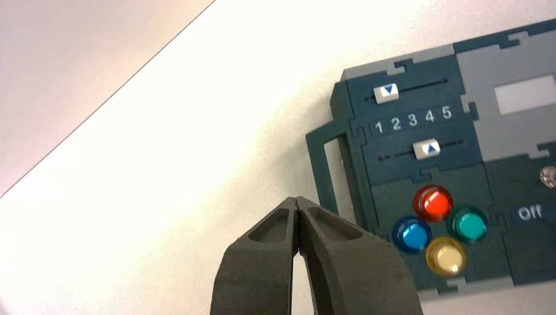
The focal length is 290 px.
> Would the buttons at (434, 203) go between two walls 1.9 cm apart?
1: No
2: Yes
1
